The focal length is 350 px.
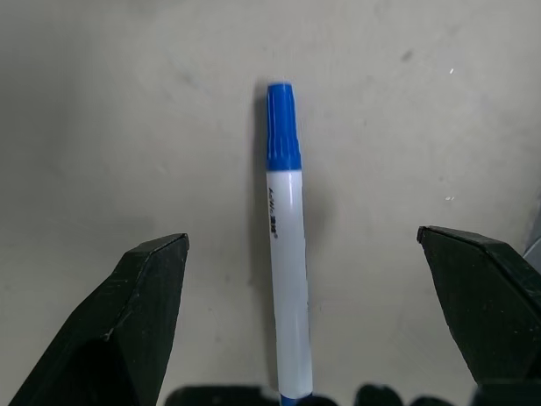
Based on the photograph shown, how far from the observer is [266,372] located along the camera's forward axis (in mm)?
156

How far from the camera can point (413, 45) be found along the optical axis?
139 millimetres

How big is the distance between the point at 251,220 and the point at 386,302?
7.2cm

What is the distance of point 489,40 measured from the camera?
142mm

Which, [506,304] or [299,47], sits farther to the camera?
[299,47]

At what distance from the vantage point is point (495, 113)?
14.8 centimetres

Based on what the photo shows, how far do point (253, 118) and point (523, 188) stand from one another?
125 mm

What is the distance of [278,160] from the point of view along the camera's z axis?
4.99 inches

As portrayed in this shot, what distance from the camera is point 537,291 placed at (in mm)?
64

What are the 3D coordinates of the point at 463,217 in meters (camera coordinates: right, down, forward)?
(0.086, 0.007, 0.155)

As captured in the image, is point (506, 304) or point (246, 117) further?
point (246, 117)

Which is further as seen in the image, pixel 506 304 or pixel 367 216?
pixel 367 216

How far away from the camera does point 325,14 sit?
134 millimetres

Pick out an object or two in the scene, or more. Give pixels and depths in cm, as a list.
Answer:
- white marker (288, 280): 13.4 cm

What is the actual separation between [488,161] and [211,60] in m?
0.13

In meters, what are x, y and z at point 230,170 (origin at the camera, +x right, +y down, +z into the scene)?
(-0.016, -0.013, 0.141)

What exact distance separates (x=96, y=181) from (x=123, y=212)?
0.02 meters

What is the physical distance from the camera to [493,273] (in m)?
0.07
